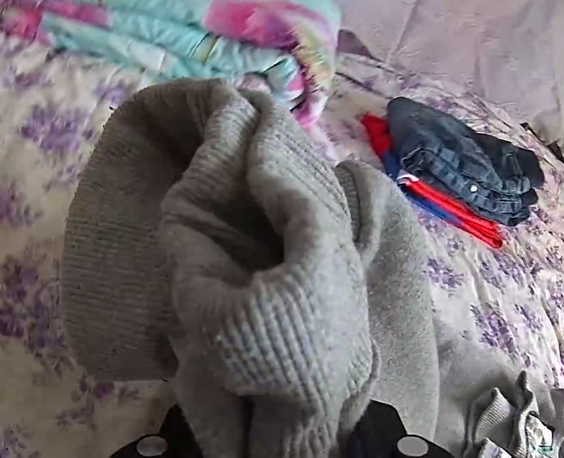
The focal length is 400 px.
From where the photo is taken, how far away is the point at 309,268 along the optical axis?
2.82 inches

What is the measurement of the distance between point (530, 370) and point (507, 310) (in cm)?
8.3

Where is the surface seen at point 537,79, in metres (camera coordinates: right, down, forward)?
(0.546, -0.341, 0.690)

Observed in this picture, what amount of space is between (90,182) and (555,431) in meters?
0.372

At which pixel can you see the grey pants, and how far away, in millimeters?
(276, 302), 68 millimeters

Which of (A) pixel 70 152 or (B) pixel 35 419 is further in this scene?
(A) pixel 70 152

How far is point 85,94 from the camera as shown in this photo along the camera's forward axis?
32.7 centimetres

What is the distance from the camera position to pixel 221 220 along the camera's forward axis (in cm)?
8.7

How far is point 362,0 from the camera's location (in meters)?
0.695

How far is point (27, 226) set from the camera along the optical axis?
0.211 m

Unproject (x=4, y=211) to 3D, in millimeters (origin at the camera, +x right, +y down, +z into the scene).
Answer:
(-175, -16, 208)

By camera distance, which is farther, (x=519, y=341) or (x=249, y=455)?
(x=519, y=341)

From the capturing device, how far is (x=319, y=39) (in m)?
0.435

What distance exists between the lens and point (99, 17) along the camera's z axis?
1.209 ft

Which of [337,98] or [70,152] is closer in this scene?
[70,152]

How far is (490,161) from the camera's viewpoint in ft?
1.671

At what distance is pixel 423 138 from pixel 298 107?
0.531 ft

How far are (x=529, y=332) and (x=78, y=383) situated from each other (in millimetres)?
468
